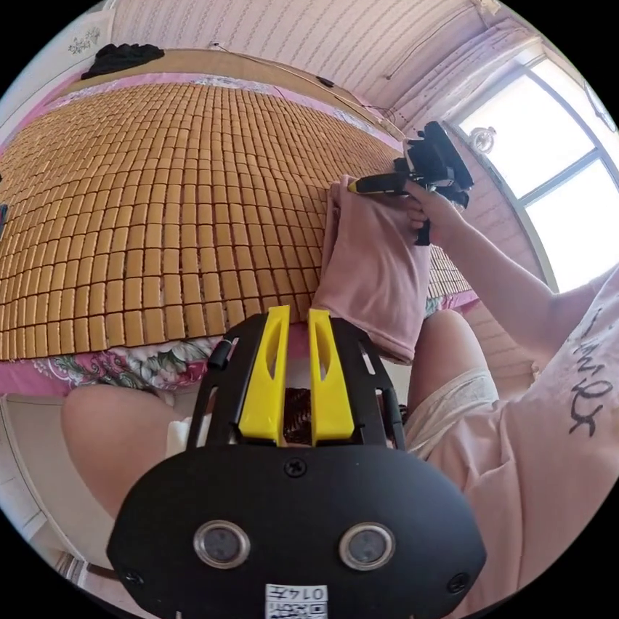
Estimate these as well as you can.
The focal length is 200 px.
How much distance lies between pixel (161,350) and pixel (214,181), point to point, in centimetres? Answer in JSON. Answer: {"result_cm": 30.2}
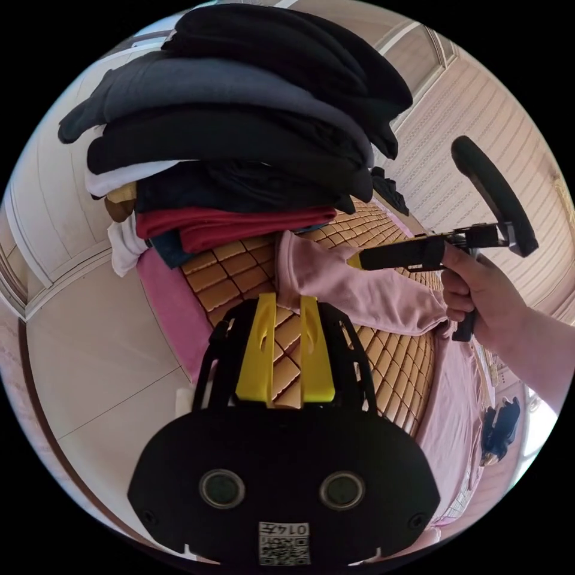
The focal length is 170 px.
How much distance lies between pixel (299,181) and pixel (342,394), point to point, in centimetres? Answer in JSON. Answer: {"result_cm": 18.4}
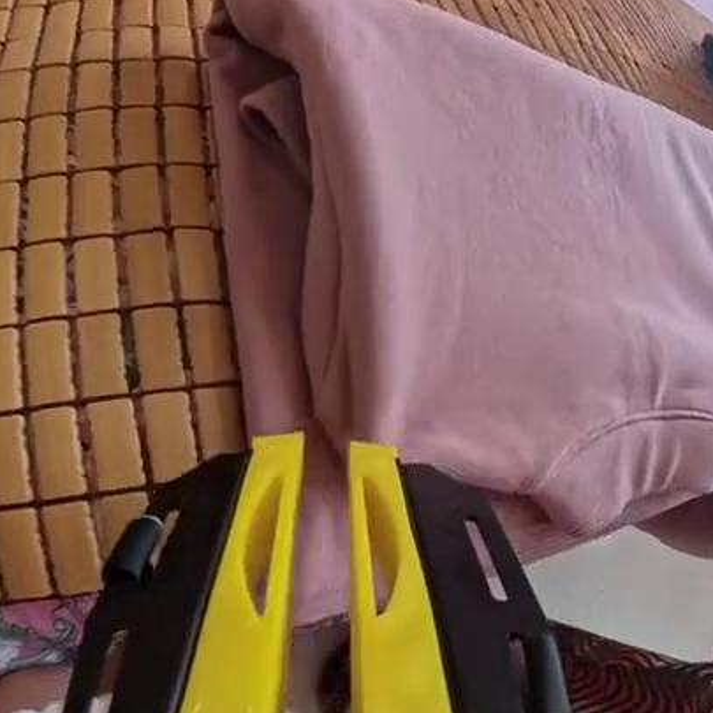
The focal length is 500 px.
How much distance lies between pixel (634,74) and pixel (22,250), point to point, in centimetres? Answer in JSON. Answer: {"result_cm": 70.9}
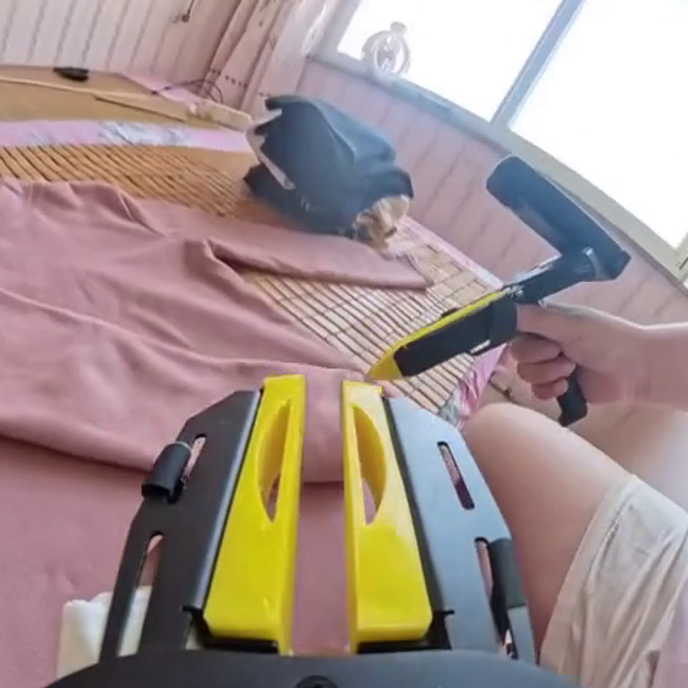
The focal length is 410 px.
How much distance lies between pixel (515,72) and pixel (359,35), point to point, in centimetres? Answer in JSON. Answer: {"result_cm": 88.3}
